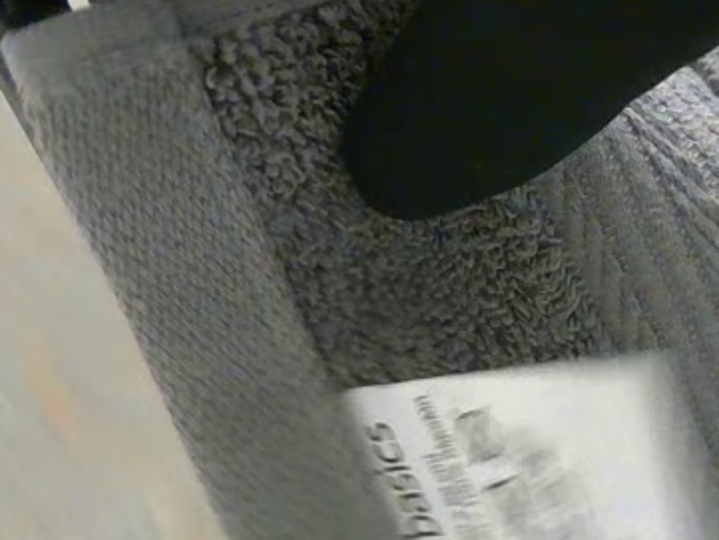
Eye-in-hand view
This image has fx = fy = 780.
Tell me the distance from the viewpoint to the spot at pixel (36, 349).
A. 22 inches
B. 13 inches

A

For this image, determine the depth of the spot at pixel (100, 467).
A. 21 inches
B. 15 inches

A

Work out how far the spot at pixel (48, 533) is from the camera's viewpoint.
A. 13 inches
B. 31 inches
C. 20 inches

C

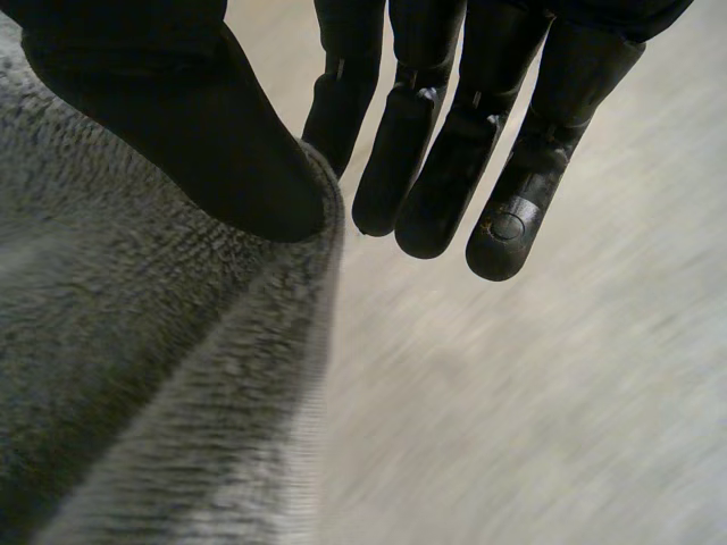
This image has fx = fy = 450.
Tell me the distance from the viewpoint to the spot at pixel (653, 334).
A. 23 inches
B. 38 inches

A

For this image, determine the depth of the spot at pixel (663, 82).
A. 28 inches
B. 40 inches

A

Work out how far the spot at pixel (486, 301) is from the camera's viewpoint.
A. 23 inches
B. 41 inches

A

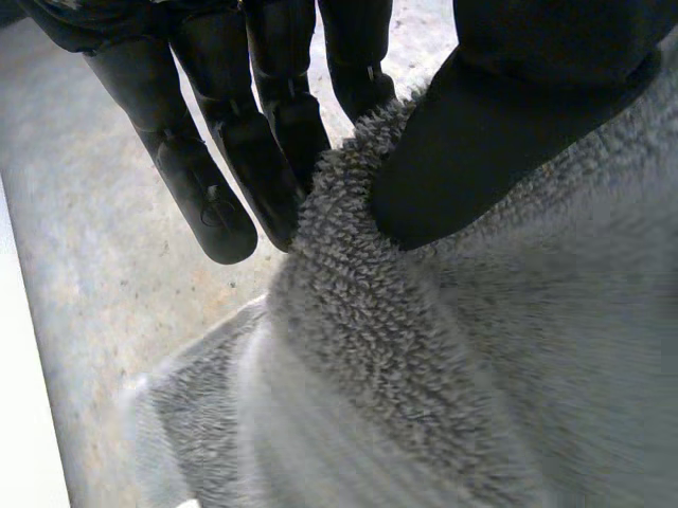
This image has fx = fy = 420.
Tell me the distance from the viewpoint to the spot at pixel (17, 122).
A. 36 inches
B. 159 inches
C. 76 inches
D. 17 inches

A

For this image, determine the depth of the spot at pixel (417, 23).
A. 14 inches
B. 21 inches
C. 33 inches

C

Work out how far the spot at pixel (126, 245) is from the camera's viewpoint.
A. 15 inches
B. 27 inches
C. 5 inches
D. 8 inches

B

